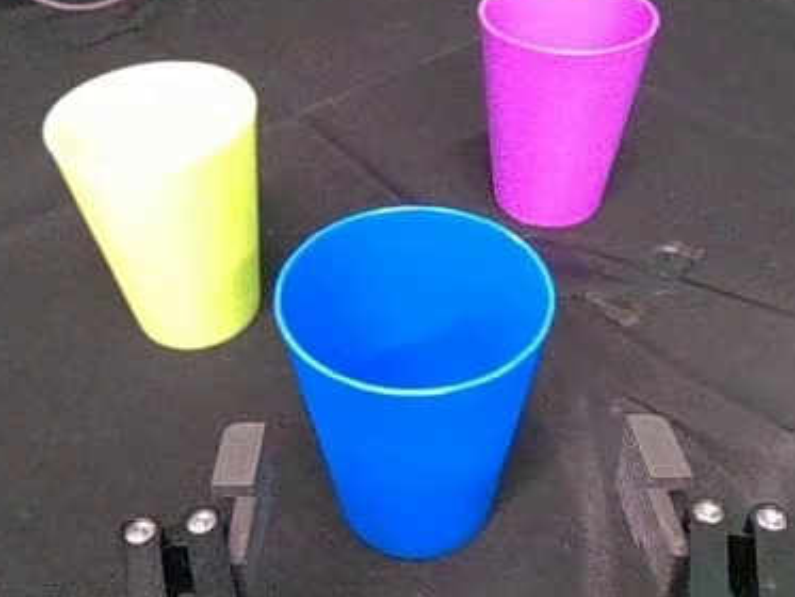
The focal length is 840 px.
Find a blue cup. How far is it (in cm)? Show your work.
Location: (414, 312)
Endpoints: (384, 210), (487, 517)
Span in the image = √((487 − 384)² + (517 − 210)²) = 324 px
Actual span ≈ 8.7 cm
Depth = focal length × actual span ÷ span in the image = 840 × 8.7 ÷ 324 = 22.6 cm
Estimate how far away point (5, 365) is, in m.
0.29
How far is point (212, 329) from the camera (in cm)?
28.8
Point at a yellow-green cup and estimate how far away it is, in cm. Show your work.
Location: (150, 141)
Endpoints: (149, 65), (153, 337)
Span in the image = √((153 − 149)² + (337 − 65)²) = 272 px
Actual span ≈ 9.2 cm
Depth = focal length × actual span ÷ span in the image = 840 × 9.2 ÷ 272 = 28.4 cm
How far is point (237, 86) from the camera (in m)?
0.27
